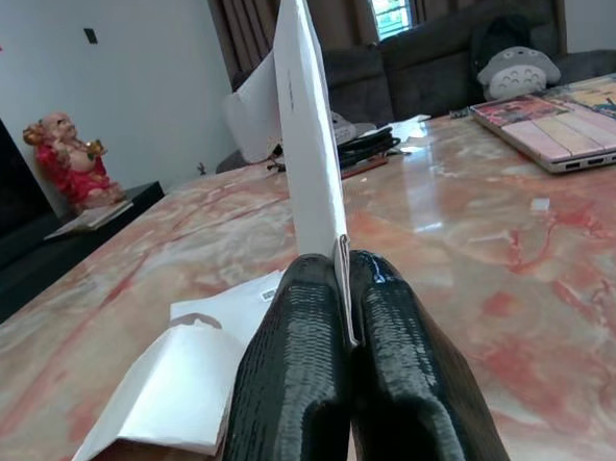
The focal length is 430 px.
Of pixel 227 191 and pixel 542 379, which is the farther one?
pixel 227 191

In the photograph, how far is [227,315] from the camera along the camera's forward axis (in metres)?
0.348

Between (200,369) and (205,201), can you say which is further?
(205,201)

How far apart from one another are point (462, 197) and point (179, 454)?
356mm

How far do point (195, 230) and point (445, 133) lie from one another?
42.9cm

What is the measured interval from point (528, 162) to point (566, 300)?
0.879ft

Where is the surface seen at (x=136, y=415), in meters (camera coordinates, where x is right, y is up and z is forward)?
(-0.095, -0.103, 0.229)

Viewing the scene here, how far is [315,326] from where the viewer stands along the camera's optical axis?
6.3cm

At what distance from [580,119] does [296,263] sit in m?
0.566

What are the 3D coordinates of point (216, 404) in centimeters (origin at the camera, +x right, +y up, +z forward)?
(-5.3, -10.1, 24.2)

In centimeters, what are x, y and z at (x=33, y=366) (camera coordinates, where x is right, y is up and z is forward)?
(-25.6, -12.8, 38.7)

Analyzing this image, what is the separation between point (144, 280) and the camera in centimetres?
49.4

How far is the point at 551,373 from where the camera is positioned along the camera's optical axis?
0.720ft

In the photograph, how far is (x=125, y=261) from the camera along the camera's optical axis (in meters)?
0.579

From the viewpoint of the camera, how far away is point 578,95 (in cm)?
62.2

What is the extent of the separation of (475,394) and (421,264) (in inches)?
11.75

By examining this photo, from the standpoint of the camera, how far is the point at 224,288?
41.0 cm

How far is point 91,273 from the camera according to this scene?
578 millimetres

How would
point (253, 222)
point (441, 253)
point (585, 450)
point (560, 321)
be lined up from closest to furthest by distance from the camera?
point (585, 450) → point (560, 321) → point (441, 253) → point (253, 222)

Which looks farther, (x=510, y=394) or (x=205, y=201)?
(x=205, y=201)

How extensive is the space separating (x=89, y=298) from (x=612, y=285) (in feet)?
1.674

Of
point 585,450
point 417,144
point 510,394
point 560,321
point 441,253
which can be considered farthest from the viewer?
point 417,144

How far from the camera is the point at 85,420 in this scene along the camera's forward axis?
0.956 ft
